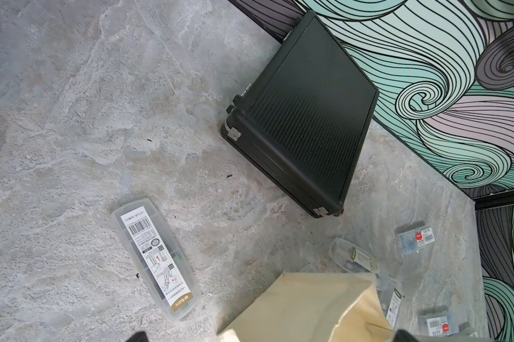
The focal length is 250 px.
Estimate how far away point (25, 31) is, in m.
0.277
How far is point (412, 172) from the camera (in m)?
0.648
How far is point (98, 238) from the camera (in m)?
0.265
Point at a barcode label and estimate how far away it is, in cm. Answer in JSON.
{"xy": [135, 227], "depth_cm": 27.0}
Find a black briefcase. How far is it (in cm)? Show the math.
Position in the image: (296, 124)
Edges: (263, 70), (359, 154)
Apparent size = √((359 - 263)² + (154 - 70)²) = 128 px
Actual size ≈ 20.3 cm
Depth = focal length × actual size / apparent size = 250 × 20.3 / 128 = 39.6 cm
